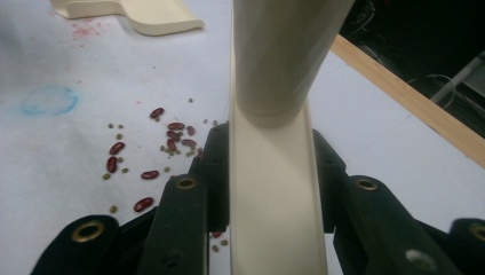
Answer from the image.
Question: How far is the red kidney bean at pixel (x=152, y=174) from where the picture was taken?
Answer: About 8.7 inches

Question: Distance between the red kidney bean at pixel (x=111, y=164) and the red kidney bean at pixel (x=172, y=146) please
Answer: About 2.2 inches

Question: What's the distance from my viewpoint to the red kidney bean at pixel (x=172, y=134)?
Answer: About 9.9 inches

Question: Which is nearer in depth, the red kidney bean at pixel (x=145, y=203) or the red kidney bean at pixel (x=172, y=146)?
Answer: The red kidney bean at pixel (x=145, y=203)

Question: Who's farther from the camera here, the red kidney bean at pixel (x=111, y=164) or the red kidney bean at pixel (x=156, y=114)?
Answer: The red kidney bean at pixel (x=156, y=114)

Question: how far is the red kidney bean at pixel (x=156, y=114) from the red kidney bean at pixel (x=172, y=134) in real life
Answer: About 1.3 inches

